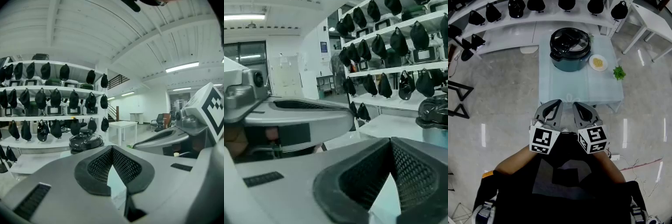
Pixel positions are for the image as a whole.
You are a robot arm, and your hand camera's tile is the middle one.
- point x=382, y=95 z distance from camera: 1191 mm
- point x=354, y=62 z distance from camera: 1592 mm
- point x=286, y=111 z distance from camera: 119 mm
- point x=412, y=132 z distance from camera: 1348 mm
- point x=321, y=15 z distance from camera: 2934 mm
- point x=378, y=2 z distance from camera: 938 mm
